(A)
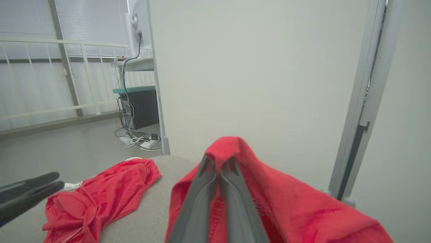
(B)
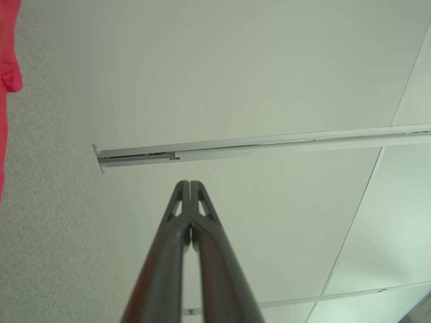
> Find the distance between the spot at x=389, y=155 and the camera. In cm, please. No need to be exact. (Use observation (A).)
45
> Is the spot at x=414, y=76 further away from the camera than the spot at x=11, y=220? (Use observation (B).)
yes
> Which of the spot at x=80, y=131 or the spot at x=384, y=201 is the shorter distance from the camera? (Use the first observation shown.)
spot at x=384, y=201
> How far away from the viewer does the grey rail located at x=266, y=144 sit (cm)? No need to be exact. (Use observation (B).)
79
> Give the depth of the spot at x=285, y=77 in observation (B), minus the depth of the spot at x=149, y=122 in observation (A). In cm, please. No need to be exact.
-135
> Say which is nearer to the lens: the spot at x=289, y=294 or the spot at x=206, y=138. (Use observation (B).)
spot at x=206, y=138
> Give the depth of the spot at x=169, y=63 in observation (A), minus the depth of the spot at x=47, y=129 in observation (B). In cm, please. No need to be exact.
70
